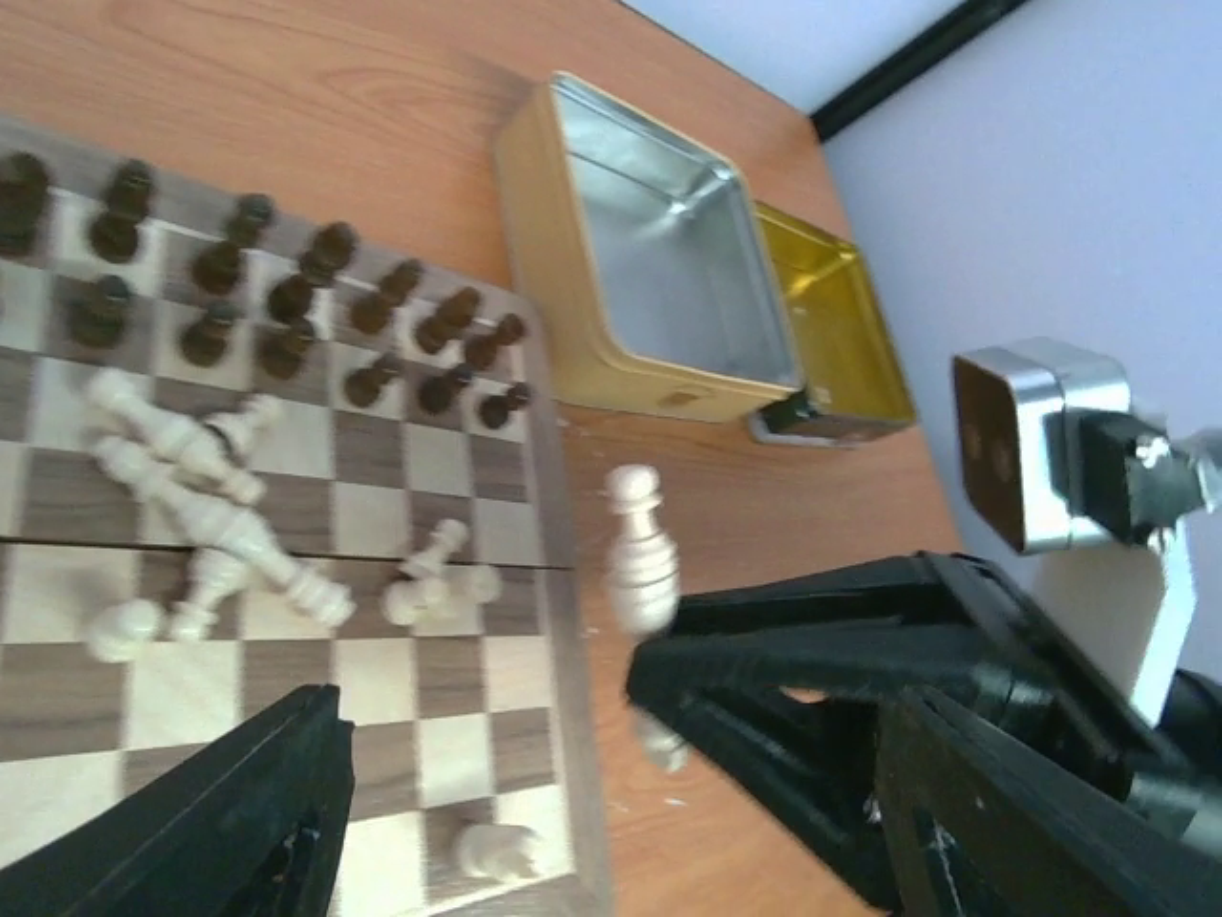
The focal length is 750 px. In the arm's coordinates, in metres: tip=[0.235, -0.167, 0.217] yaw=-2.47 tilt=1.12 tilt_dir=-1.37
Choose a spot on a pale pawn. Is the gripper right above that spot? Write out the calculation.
Pale pawn: pixel (128, 625)
Spot straight below the gripper: (188, 801)
Error right in the image ≈ -0.032 m
Error up in the image ≈ 0.039 m
Image right, in the arm's axes = (cos(yaw), sin(yaw)) = (cos(-2.47), sin(-2.47)) = (-0.783, -0.622)
Image up, in the arm's axes = (-sin(yaw), cos(yaw)) = (0.622, -0.783)
Move = error right × image right + error up × image up = -0.032 × (-0.783, -0.622) + 0.039 × (0.622, -0.783) = (0.049, -0.011) m
Goal = tip + move = (0.235, -0.167) + (0.049, -0.011) = (0.284, -0.178) m
Length of the move = √(0.049² + (-0.011)²) = 0.050 m
Lined up (within 0.02 m)? 0.050 ≥ 0.02, so no
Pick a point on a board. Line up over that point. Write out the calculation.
Board: pixel (468, 707)
Spot straight below the gripper: (188, 801)
Error right in the image ≈ 0.092 m
Error up in the image ≈ 0.038 m
Image right, in the arm's axes = (cos(yaw), sin(yaw)) = (cos(-2.47), sin(-2.47)) = (-0.783, -0.622)
Image up, in the arm's axes = (-sin(yaw), cos(yaw)) = (0.622, -0.783)
Move = error right × image right + error up × image up = 0.092 × (-0.783, -0.622) + 0.038 × (0.622, -0.783) = (-0.048, -0.087) m
Goal = tip + move = (0.235, -0.167) + (-0.048, -0.087) = (0.187, -0.254) m
Length of the move = √((-0.048)² + (-0.087)²) = 0.099 m
Lined up before the move (within 0.02 m)? 0.099 ≥ 0.02, so no
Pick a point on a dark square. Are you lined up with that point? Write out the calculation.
Dark square: pixel (62, 698)
Spot straight below the gripper: (188, 801)
Error right in the image ≈ -0.038 m
Error up in the image ≈ 0.023 m
Image right, in the arm's axes = (cos(yaw), sin(yaw)) = (cos(-2.47), sin(-2.47)) = (-0.783, -0.622)
Image up, in the arm's axes = (-sin(yaw), cos(yaw)) = (0.622, -0.783)
Move = error right × image right + error up × image up = -0.038 × (-0.783, -0.622) + 0.023 × (0.622, -0.783) = (0.044, 0.006) m
Goal = tip + move = (0.235, -0.167) + (0.044, 0.006) = (0.279, -0.161) m
Length of the move = √(0.044² + 0.006²) = 0.044 m
Lined up (within 0.02 m)? 0.044 ≥ 0.02, so no
